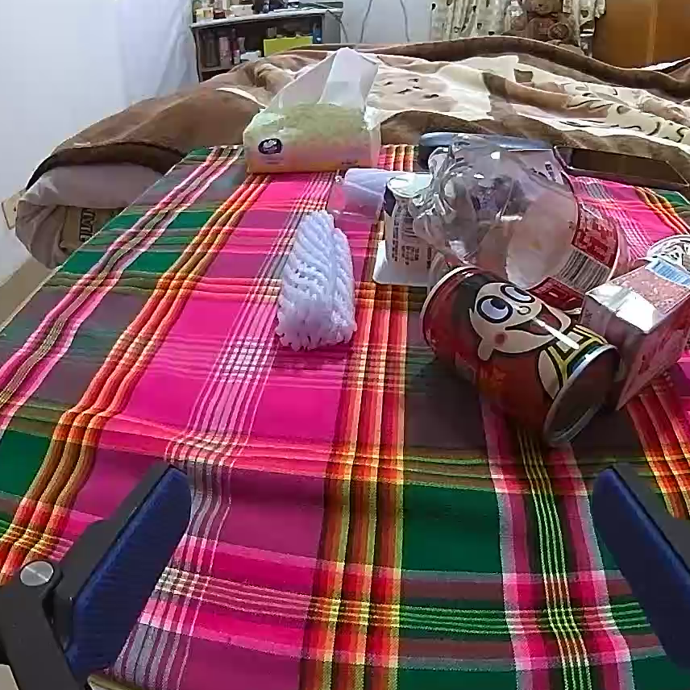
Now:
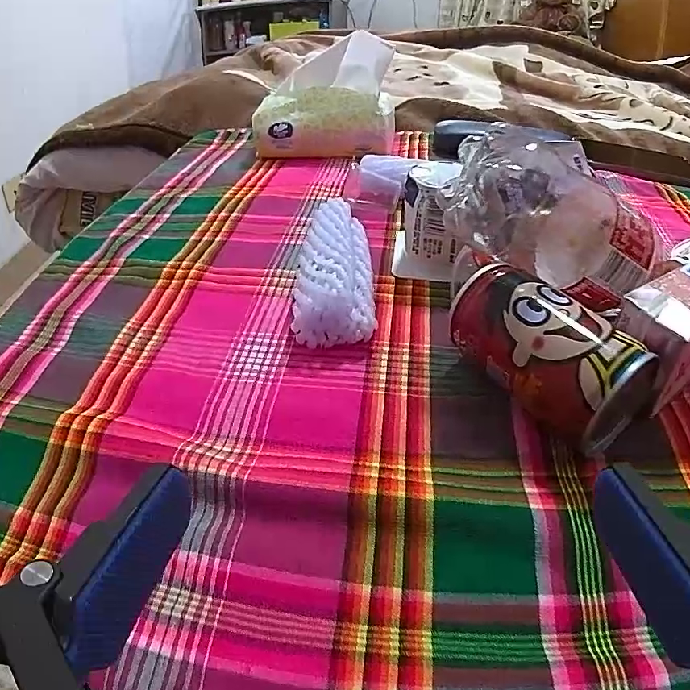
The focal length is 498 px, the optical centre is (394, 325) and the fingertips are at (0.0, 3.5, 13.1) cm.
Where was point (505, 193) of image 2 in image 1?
[477, 200]
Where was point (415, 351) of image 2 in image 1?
[392, 351]
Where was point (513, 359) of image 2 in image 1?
[478, 354]
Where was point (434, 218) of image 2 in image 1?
[408, 226]
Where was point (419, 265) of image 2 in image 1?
[398, 271]
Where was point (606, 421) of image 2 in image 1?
[570, 411]
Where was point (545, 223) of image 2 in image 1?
[513, 228]
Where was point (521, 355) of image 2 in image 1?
[485, 350]
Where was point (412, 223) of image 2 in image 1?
[391, 232]
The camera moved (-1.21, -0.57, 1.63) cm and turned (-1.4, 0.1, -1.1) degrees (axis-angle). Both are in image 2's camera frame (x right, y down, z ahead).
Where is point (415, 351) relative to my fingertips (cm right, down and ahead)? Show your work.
Same point in image 1: (392, 351)
Lens distortion: small
With the camera's turn undone = (392, 351) rotated by (1.4, -0.1, 1.1) degrees = (391, 339)
Disparity in x = 391 - 415 = -24 px
Pixels from centre = 391 - 394 = -3 px
Depth = (focal length * move right - pixels from centre * move ahead) / disparity = (498 * (-1.21) - (-3) * 1.63) / (-24) = (-602.58 - (-4.89)) / (-24) = -597.69 / (-24) = 24.9 cm
Right of the camera = (x - centre x) * depth / focal length = (415 - 394) * 24.9 / 498 = 1.1 cm
Down from the camera = (y - centre y) * depth / focal length = (351 - 325) * 24.9 / 498 = 1.3 cm
Offset = (right, down, depth) - fingertips = (1.1, 1.3, 24.9) - (0.0, 3.5, 13.1) = (1.1, -2.2, 11.8) cm
Between the fingers? no
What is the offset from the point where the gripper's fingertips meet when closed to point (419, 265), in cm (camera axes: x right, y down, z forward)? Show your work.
Same point in image 1: (398, 271)
Lens distortion: small
With the camera's turn undone = (398, 271) rotated by (1.4, -0.1, 1.1) degrees = (398, 259)
Disparity in x = 398 - 419 = -21 px
Pixels from centre = 398 - 394 = 4 px
Depth = (focal length * move right - pixels from centre * move ahead) / disparity = (498 * (-1.21) - 4 * 1.63) / (-21) = (-602.58 - 6.52) / (-21) = -609.1 / (-21) = 29.0 cm
Right of the camera = (x - centre x) * depth / focal length = (419 - 394) * 29.0 / 498 = 1.5 cm
Down from the camera = (y - centre y) * depth / focal length = (265 - 325) * 29.0 / 498 = -3.5 cm
Offset = (right, down, depth) - fingertips = (1.5, -3.5, 29.0) - (0.0, 3.5, 13.1) = (1.5, -7.0, 15.9) cm
Between the fingers? no
